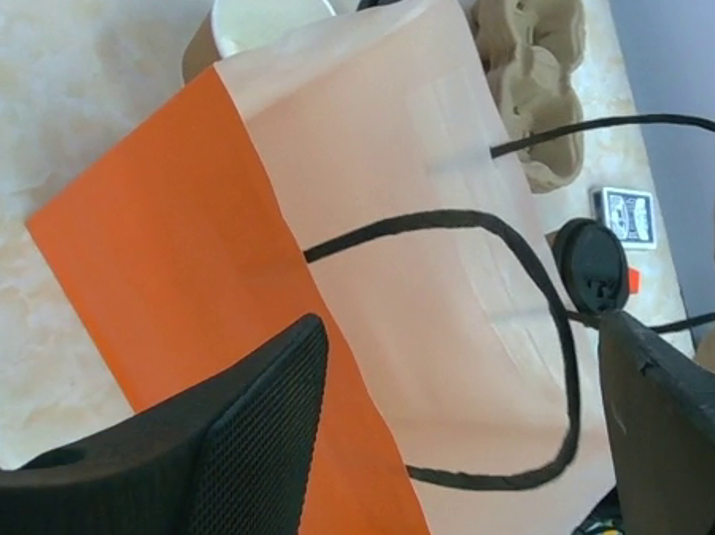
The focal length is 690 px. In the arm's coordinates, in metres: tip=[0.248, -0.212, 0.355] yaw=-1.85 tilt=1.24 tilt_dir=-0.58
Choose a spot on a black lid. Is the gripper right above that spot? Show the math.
Black lid: pixel (588, 257)
Spot straight below the gripper: (78, 385)
Offset right in the picture: about 0.339 m
Offset up in the picture: about 0.110 m
Picture right, in the arm's axes = (cos(yaw), sin(yaw)) = (cos(-1.85), sin(-1.85)) = (-0.276, -0.961)
Picture up, in the arm's axes = (-sin(yaw), cos(yaw)) = (0.961, -0.276)
Move = offset right * picture right + offset up * picture up = 0.339 * (-0.276, -0.961) + 0.110 * (0.961, -0.276) = (0.012, -0.356) m
New position = tip + move = (0.248, -0.212) + (0.012, -0.356) = (0.260, -0.568) m
Length of the move = sqrt(0.012^2 + (-0.356)^2) = 0.356 m
Lined up (within 0.02 m)? 0.356 >= 0.02, so no
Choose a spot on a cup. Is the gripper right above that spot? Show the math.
Cup: pixel (266, 3)
Spot straight below the gripper: (78, 385)
Offset right in the picture: about 0.062 m
Offset up in the picture: about 0.242 m
Picture right, in the arm's axes = (cos(yaw), sin(yaw)) = (cos(-1.85), sin(-1.85)) = (-0.276, -0.961)
Picture up, in the arm's axes = (-sin(yaw), cos(yaw)) = (0.961, -0.276)
Move = offset right * picture right + offset up * picture up = 0.062 * (-0.276, -0.961) + 0.242 * (0.961, -0.276) = (0.215, -0.126) m
New position = tip + move = (0.248, -0.212) + (0.215, -0.126) = (0.463, -0.338) m
Length of the move = sqrt(0.215^2 + (-0.126)^2) = 0.249 m
Lined up (within 0.02 m)? 0.249 >= 0.02, so no
